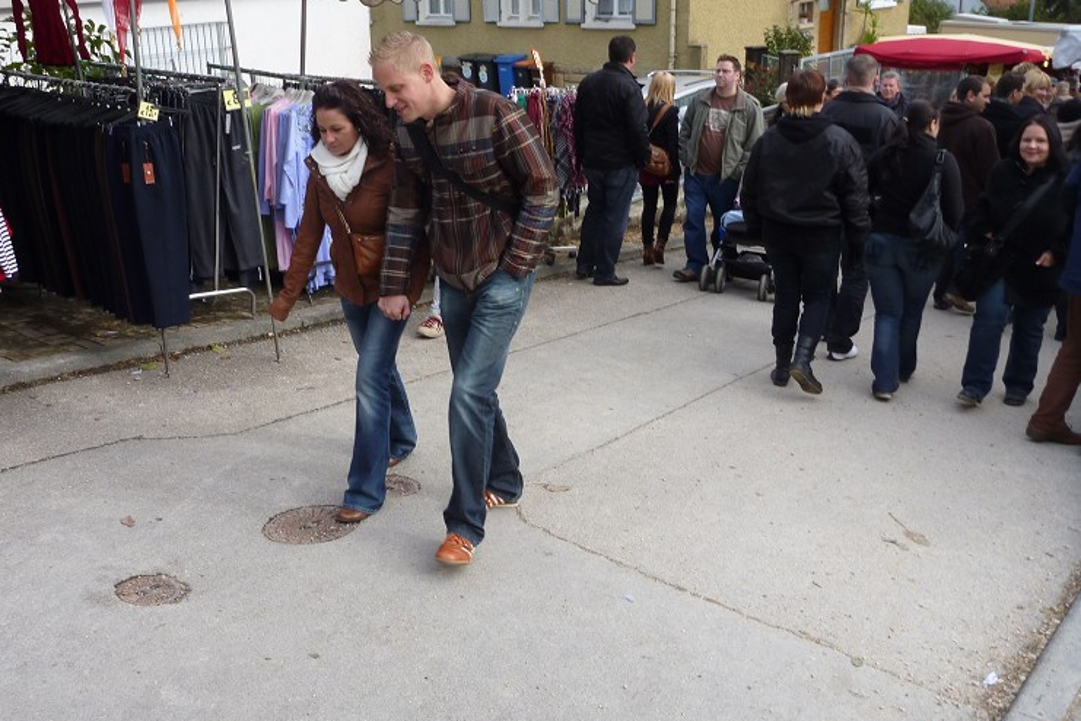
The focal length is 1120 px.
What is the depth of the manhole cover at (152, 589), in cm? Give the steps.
Endpoints: (114, 592), (190, 588)
Physical size ≈ 29.2 cm
Apparent size = √((190 − 114)² + (592 − 588)²) = 76 px
Distance from the camera = focal length × physical size ÷ apparent size = 1120 × 29.2 ÷ 76 = 430.3 cm
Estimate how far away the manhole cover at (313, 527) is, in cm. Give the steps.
Endpoints: (263, 535), (353, 526)
Physical size ≈ 38.7 cm
Apparent size = √((353 − 263)² + (535 − 526)²) = 90 px
Distance from the camera = focal length × physical size ÷ apparent size = 1120 × 38.7 ÷ 90 = 481.6 cm
